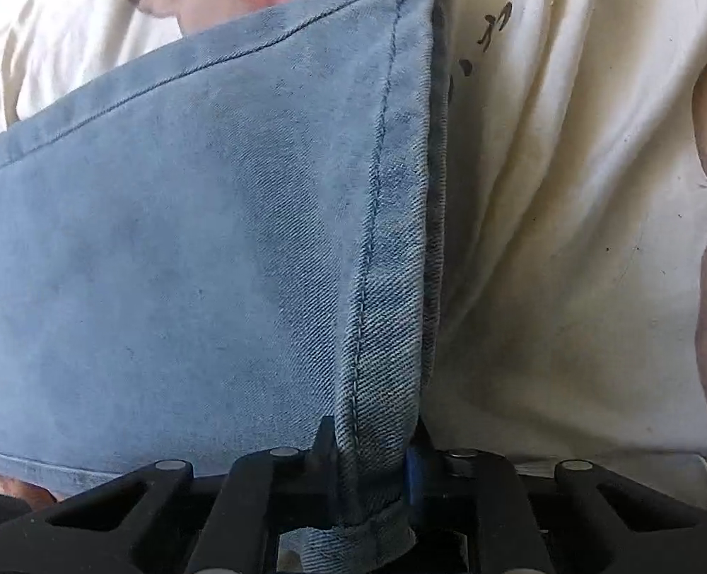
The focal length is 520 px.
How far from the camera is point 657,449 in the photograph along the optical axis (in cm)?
12.1

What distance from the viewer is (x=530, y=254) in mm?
133

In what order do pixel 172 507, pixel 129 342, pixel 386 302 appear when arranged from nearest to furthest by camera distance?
1. pixel 172 507
2. pixel 386 302
3. pixel 129 342

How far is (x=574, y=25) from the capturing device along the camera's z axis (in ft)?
0.396

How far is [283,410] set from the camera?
0.428 ft

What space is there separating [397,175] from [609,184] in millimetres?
59

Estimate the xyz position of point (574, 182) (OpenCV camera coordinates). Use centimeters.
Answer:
(5.9, -2.8, 12.8)

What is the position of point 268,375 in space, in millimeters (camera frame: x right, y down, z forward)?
(-22, 23, 132)

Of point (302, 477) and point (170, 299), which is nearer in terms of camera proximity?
point (302, 477)

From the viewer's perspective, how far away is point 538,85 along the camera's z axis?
0.128 meters

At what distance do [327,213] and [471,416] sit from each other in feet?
0.230

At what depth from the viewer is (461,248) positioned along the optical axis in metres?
0.138

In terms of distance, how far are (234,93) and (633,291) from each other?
12.2cm

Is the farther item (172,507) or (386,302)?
(386,302)

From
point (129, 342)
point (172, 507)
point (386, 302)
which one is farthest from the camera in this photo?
point (129, 342)

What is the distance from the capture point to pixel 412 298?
10.8 cm

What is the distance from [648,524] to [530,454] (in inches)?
2.69

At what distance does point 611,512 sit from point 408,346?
0.054m

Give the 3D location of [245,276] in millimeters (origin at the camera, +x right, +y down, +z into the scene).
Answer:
(-28, -3, 134)

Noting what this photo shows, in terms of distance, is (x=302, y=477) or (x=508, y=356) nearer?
(x=302, y=477)

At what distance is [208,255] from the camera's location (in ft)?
0.458

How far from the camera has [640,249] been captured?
124 mm

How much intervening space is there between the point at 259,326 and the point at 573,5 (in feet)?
0.409
